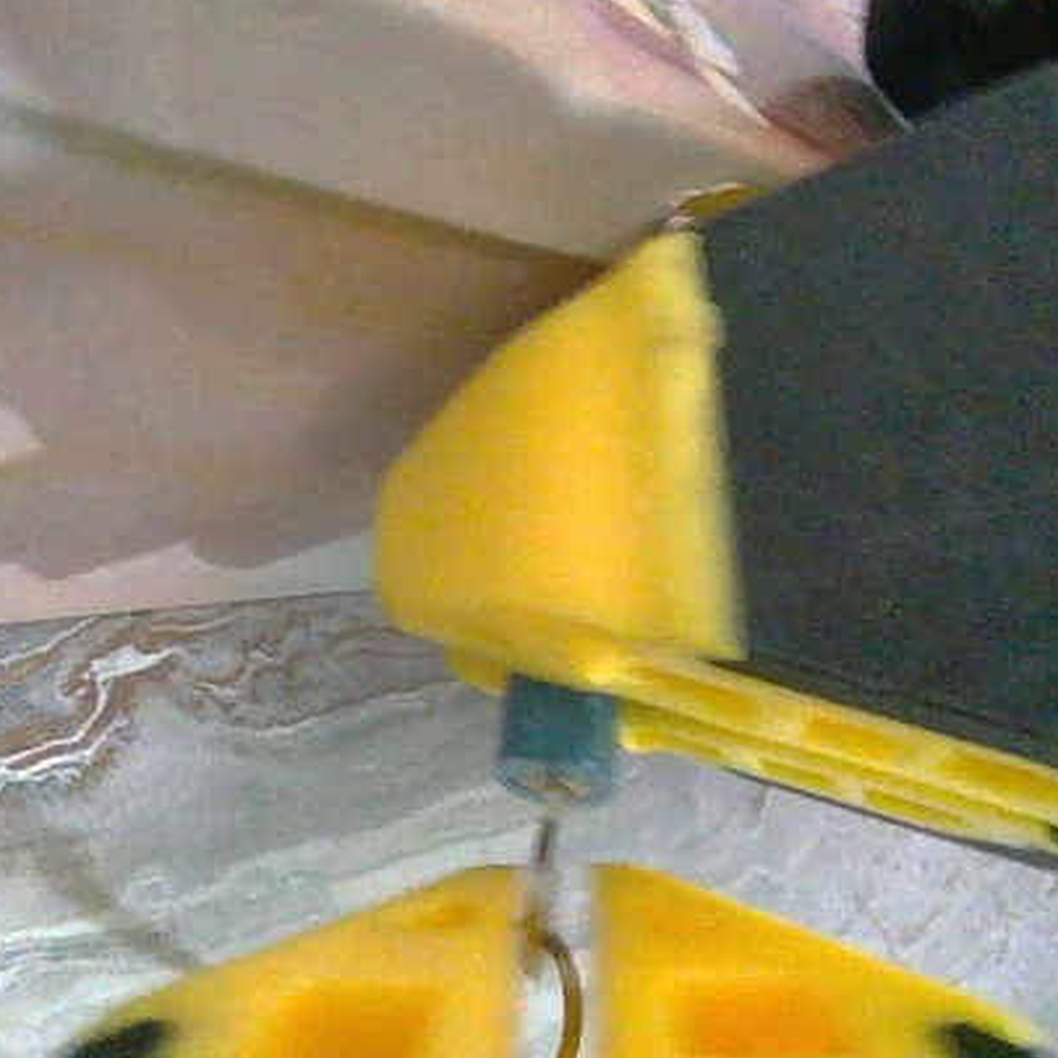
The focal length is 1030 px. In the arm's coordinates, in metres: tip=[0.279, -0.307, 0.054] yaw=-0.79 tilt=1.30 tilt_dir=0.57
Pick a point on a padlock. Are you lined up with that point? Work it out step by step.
Padlock: pixel (552, 740)
Going straight down, the gripper lands at: (555, 922)
Error right in the image: about -0.009 m
Error up in the image: about 0.011 m
Image right, in the arm's axes = (cos(yaw), sin(yaw)) = (cos(-0.79), sin(-0.79)) = (0.704, -0.710)
Image up, in the arm's axes = (-sin(yaw), cos(yaw)) = (0.710, 0.704)
Move = error right * image right + error up * image up = -0.009 * (0.704, -0.710) + 0.011 * (0.710, 0.704) = (0.001, 0.014) m
Target = tip + move = (0.279, -0.307) + (0.001, 0.014) = (0.280, -0.293) m
Distance to move = sqrt(0.001^2 + 0.014^2) = 0.014 m
Lined up (within 0.02 m)? 0.014 < 0.02, so yes
